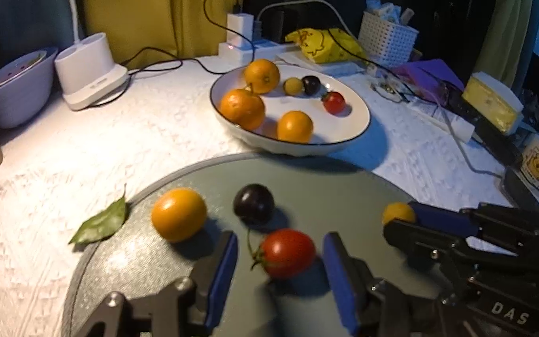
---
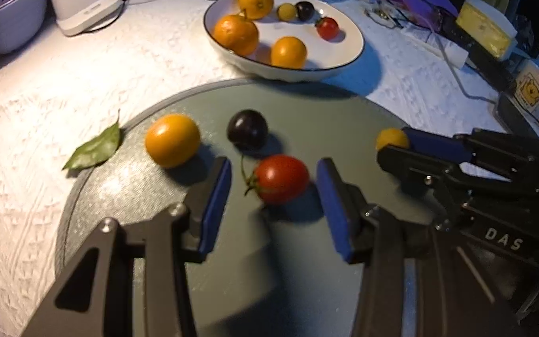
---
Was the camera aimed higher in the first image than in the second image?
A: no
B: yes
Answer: B
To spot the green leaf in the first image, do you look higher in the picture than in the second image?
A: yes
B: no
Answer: B
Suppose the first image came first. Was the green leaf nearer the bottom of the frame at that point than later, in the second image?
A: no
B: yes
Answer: B
